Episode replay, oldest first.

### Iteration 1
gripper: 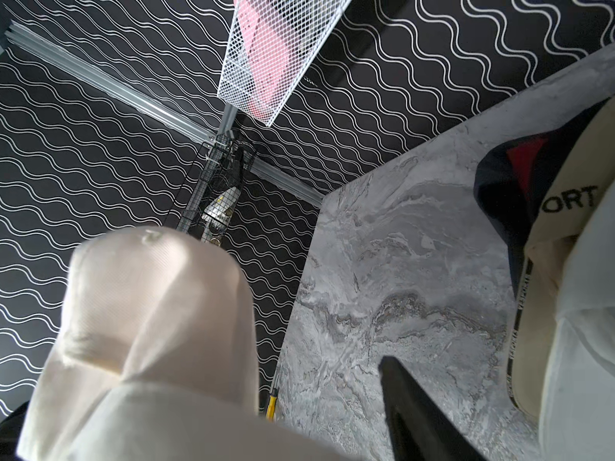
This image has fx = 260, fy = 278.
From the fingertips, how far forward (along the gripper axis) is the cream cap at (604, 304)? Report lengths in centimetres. 4.3 centimeters

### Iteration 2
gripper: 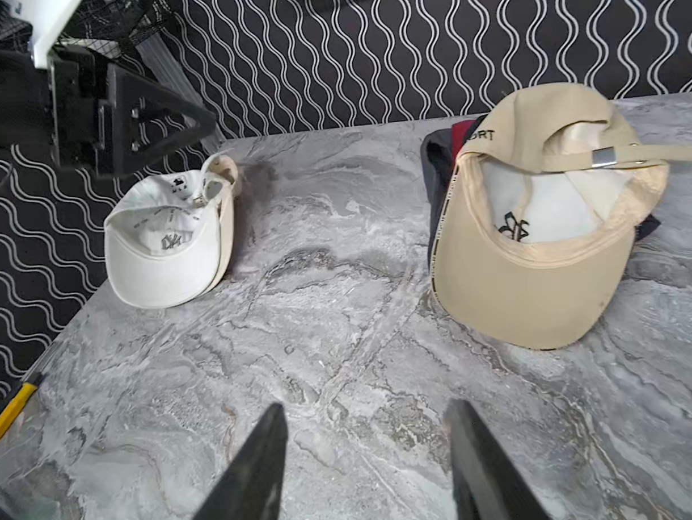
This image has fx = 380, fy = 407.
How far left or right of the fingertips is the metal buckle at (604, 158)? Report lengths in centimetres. 23.9 centimeters right

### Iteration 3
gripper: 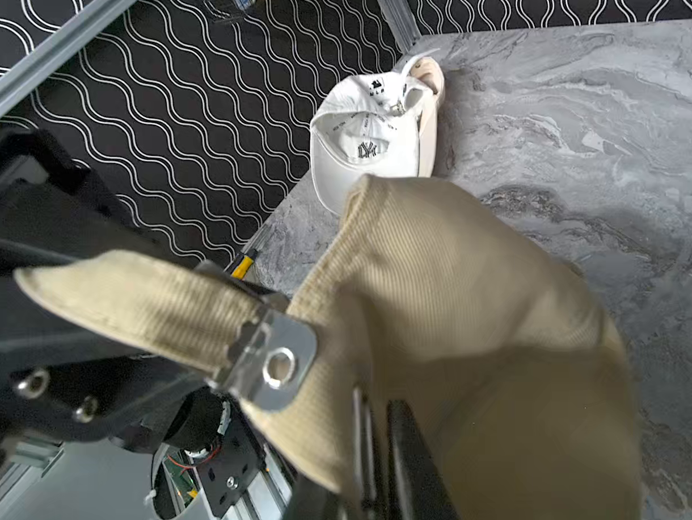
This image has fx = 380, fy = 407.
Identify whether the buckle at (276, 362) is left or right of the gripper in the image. Left
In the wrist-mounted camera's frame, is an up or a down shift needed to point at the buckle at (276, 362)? Up

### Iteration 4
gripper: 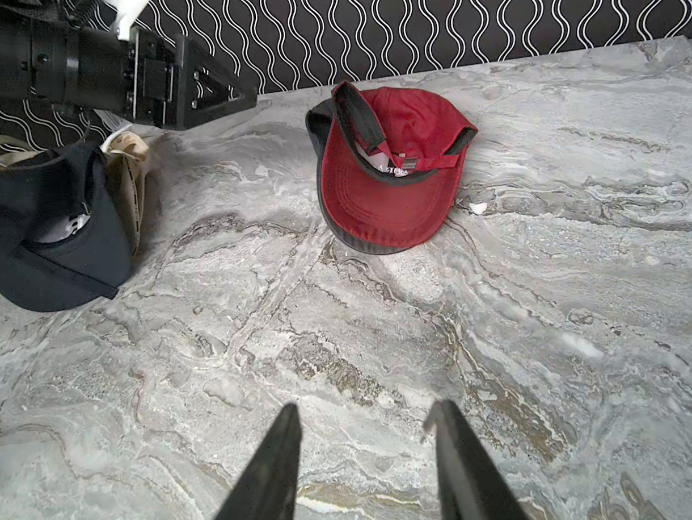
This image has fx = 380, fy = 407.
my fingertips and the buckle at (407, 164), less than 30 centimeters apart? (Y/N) N

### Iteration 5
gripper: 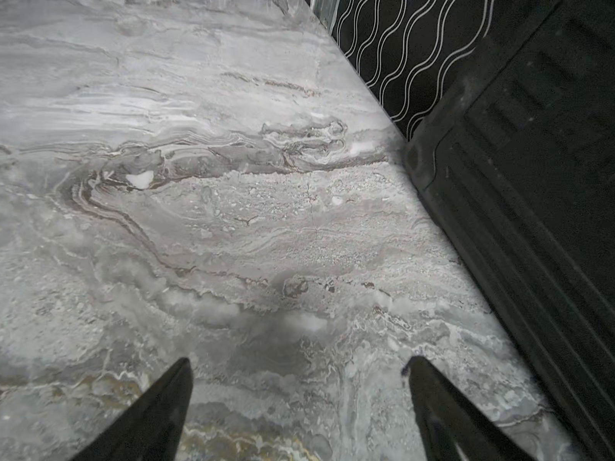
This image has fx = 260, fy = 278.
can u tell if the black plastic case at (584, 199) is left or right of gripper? Right
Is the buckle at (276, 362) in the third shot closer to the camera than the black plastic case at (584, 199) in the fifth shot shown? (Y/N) Y
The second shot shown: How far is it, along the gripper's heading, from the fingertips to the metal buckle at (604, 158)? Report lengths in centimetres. 31.3 centimeters
